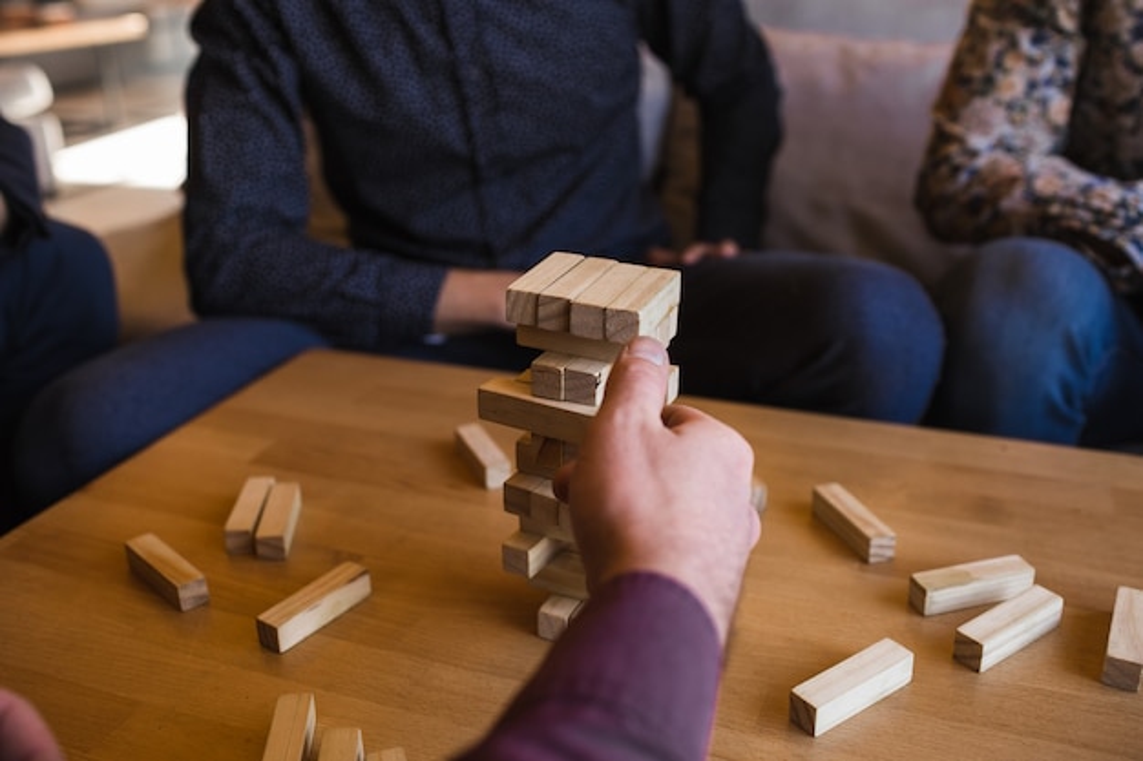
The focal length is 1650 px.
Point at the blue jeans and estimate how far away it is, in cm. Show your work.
Pixel: (786, 334)
Endpoints: (397, 351), (939, 334)
Apparent size = √((939 − 397)² + (351 − 334)²) = 542 px
Real size ≈ 39.4 cm
Depth = focal length × real size ÷ apparent size = 1650 × 39.4 ÷ 542 = 119.9 cm
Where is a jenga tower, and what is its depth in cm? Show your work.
Pixel: (566, 398)
Endpoints: (541, 635), (596, 260)
Apparent size = √((596 − 541)² + (635 − 260)²) = 379 px
Real size ≈ 19.4 cm
Depth = focal length × real size ÷ apparent size = 1650 × 19.4 ÷ 379 = 84.5 cm
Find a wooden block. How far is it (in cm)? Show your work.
Pixel: (851, 687)
Endpoints: (791, 719), (910, 652)
Apparent size = √((910 − 791)² + (719 − 652)²) = 137 px
Real size ≈ 6.8 cm
Depth = focal length × real size ÷ apparent size = 1650 × 6.8 ÷ 137 = 81.9 cm
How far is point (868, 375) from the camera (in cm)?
116.0
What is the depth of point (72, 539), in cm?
99.1
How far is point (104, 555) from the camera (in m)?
0.974
